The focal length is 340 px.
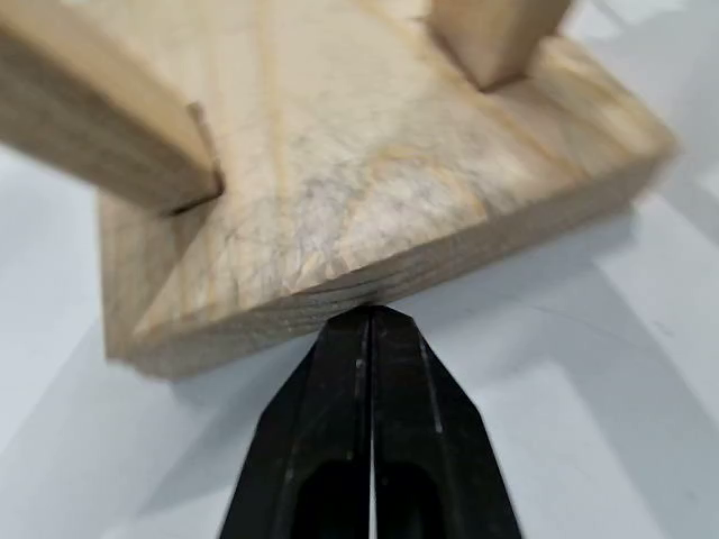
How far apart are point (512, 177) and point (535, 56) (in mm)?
29

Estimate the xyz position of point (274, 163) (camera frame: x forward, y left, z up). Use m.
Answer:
(0.082, 0.022, 0.031)

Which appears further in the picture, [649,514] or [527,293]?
[527,293]

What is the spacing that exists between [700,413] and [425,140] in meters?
0.087

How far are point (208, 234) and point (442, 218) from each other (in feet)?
0.171

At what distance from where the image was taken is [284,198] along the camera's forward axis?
0.078m

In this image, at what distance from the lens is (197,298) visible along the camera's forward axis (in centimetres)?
7.4

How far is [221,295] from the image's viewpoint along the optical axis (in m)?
0.074

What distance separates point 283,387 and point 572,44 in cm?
10.4

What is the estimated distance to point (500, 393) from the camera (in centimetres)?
8.3

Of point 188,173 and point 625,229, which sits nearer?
point 188,173

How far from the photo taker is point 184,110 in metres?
0.081

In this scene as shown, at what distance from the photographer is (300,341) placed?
0.301 feet

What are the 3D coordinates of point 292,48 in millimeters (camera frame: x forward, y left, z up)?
(94, 21, 68)

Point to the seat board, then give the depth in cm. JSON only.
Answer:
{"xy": [371, 203], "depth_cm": 7.4}

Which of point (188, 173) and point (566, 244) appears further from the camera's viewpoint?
point (566, 244)

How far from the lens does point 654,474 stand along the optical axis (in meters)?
0.072

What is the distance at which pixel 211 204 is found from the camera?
79mm
